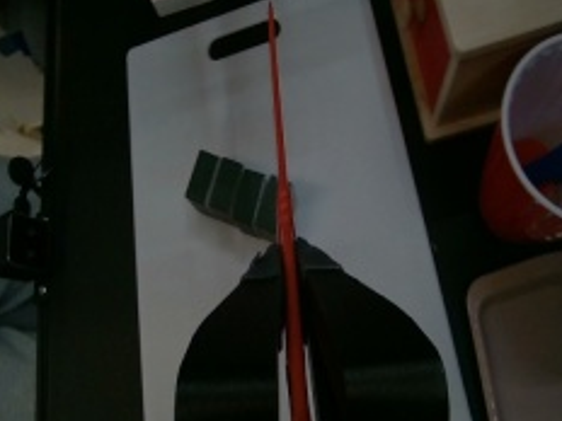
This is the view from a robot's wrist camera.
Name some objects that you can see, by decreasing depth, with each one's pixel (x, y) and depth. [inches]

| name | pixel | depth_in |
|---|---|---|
| green block | [204, 170] | 13.6 |
| green block | [221, 197] | 13.2 |
| green block | [250, 187] | 13.1 |
| green block | [265, 226] | 12.8 |

